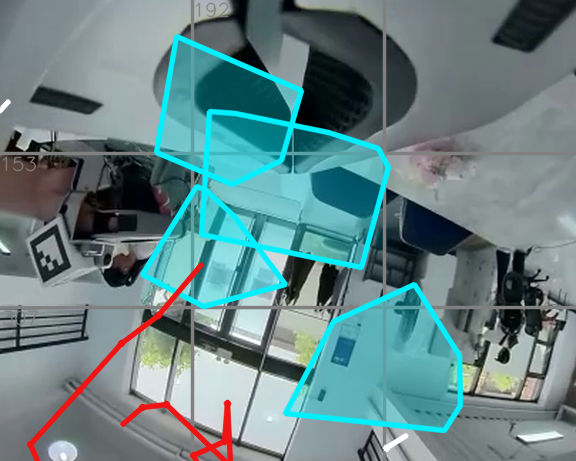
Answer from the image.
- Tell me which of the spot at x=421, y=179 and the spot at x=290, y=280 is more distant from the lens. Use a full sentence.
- Looking at the spot at x=421, y=179 and the spot at x=290, y=280, the one further back is the spot at x=290, y=280.
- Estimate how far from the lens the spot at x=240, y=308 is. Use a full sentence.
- Looking through the camera, the spot at x=240, y=308 is about 3.77 m away.
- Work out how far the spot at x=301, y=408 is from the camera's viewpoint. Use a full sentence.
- The spot at x=301, y=408 lies at roughly 3.03 m from the camera.
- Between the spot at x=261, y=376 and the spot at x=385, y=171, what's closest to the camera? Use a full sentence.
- Checking the spot at x=261, y=376 against the spot at x=385, y=171, the one with less depth is the spot at x=385, y=171.
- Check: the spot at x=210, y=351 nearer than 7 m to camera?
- Yes
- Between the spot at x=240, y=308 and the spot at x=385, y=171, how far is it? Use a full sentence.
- The direct distance between the spot at x=385, y=171 and the spot at x=240, y=308 works out to 3.66 m.
